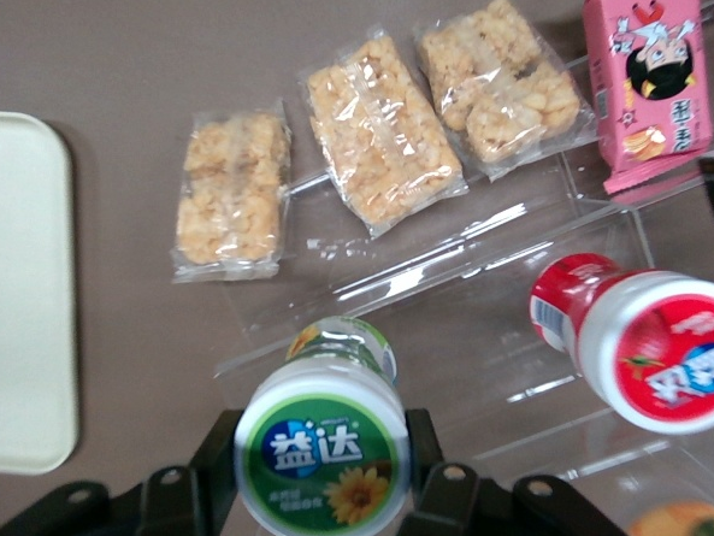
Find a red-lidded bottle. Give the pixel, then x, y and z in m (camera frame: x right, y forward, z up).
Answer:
(660, 353), at (0.102, 0.154, -0.029)

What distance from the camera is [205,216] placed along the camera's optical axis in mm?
278

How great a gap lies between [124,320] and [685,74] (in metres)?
0.384

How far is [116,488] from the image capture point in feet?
1.184

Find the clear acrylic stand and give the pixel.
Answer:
(473, 328)

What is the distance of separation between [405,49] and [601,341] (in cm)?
23.1

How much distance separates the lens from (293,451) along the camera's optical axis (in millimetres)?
134

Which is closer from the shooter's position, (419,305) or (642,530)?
(642,530)

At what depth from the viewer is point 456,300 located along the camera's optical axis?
1.068ft

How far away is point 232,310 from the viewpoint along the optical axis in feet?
1.100

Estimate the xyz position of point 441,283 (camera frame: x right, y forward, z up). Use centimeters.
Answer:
(5.9, 32.5, -1.1)

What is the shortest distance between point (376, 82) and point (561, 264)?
15.1 centimetres

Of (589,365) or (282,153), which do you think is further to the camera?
(282,153)

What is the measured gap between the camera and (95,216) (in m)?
0.334

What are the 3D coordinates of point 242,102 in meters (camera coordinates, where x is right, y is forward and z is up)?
(-0.078, 0.318, 0.113)

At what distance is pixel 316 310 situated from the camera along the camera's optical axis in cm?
33.2

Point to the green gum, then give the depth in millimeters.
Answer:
(319, 461), 134 millimeters

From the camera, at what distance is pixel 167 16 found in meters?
0.313

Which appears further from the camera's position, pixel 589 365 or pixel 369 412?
pixel 589 365

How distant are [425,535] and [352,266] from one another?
0.830 ft
